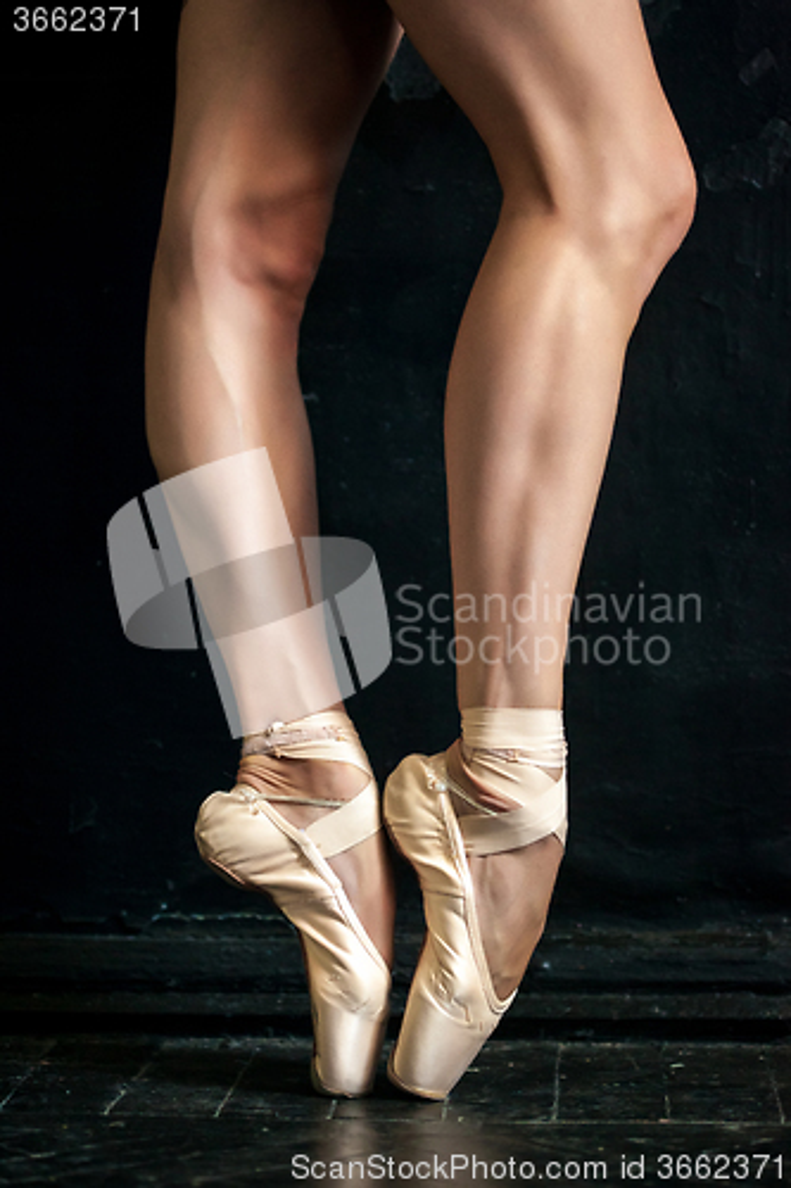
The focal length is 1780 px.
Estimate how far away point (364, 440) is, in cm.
142.7
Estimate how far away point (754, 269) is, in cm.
139.0
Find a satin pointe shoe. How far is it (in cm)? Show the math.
Position in the image: (447, 885)
Endpoints: (419, 1094), (500, 713)
Size in pixels = √((500 - 419)² + (1094 - 713)²) = 390 px
Real size ≈ 25.0 cm
Distance = focal length × real size / size in pixels = 1780 × 25.0 / 390 = 114.1 cm
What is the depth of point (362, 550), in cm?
142.7
